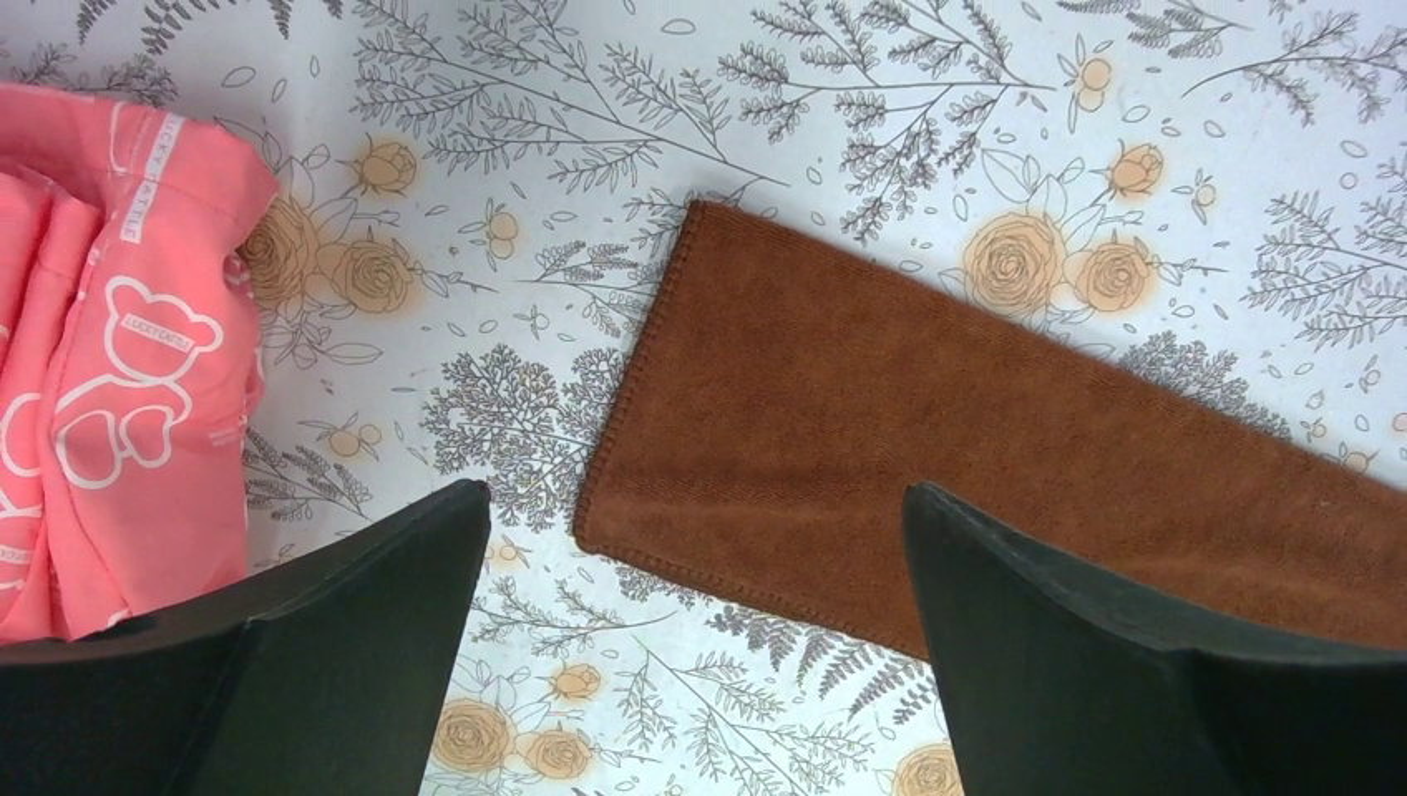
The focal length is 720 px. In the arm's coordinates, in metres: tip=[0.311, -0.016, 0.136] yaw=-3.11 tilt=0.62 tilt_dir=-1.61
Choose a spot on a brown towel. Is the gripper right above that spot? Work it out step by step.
Brown towel: at (928, 430)
Going straight down, the gripper lands at: (682, 372)
Gap right in the image: about 0.096 m
Gap up in the image: about -0.023 m
Image right, in the arm's axes = (cos(yaw), sin(yaw)) = (cos(-3.11), sin(-3.11)) = (-1.000, -0.032)
Image up, in the arm's axes = (-sin(yaw), cos(yaw)) = (0.032, -1.000)
Move = gap right * image right + gap up * image up = 0.096 * (-1.000, -0.032) + (-0.023) * (0.032, -1.000) = (-0.097, 0.020) m
New position = tip + move = (0.311, -0.016) + (-0.097, 0.020) = (0.214, 0.004) m
Length of the move = sqrt((-0.097)^2 + 0.020^2) = 0.099 m
Lined up (within 0.02 m)? 0.099 >= 0.02, so no
